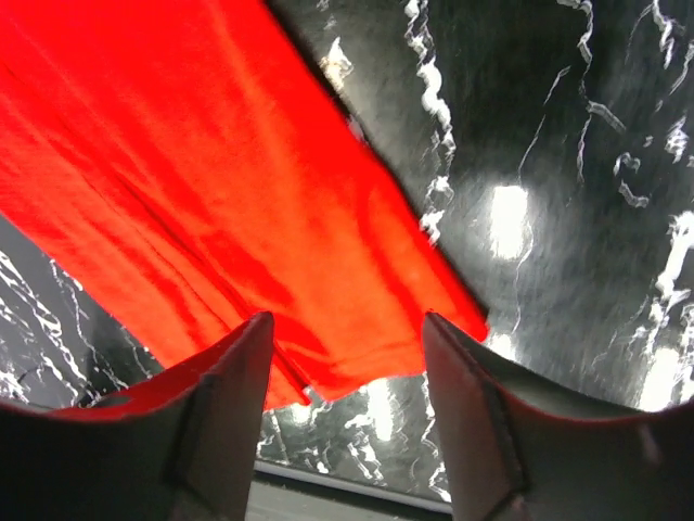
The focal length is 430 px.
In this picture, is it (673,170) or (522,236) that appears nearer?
(673,170)

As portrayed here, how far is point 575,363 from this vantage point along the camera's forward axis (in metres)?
0.223

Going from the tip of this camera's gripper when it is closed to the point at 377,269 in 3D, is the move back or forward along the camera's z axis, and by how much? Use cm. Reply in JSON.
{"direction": "forward", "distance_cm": 7.2}

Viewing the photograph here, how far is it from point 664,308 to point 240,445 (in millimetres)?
194

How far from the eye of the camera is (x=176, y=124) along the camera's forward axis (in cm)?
21.3

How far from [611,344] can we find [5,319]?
48.4 centimetres

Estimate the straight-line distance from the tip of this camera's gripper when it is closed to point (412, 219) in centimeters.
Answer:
7.7

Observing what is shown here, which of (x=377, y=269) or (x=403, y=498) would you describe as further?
(x=403, y=498)

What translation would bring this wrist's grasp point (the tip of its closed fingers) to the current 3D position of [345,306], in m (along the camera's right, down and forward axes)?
(-0.002, 0.004, 0.092)

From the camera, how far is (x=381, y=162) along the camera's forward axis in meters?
0.197

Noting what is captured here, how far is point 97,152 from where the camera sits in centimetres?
23.8

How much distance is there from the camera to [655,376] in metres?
0.213

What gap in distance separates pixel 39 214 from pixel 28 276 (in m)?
0.086

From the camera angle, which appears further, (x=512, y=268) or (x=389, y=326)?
(x=389, y=326)

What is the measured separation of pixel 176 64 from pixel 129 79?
30 millimetres

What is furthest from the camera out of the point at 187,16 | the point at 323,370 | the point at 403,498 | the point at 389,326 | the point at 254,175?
the point at 403,498

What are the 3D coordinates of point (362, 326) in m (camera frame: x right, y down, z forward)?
(0.007, 0.035, 0.245)

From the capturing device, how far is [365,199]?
20.5 cm

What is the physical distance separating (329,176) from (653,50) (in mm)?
133

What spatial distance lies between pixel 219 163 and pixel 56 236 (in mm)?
157

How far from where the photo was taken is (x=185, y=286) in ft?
0.911

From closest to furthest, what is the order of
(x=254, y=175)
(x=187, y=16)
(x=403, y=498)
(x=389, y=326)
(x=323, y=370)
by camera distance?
1. (x=187, y=16)
2. (x=254, y=175)
3. (x=389, y=326)
4. (x=323, y=370)
5. (x=403, y=498)

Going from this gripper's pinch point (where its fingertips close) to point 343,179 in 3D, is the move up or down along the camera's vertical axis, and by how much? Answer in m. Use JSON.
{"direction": "up", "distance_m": 0.060}

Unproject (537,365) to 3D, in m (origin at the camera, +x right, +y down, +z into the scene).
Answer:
(0.102, 0.055, 0.232)

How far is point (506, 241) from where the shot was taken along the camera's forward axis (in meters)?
0.199

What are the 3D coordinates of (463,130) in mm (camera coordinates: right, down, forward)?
(47, -57, 178)

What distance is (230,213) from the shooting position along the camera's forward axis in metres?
0.233
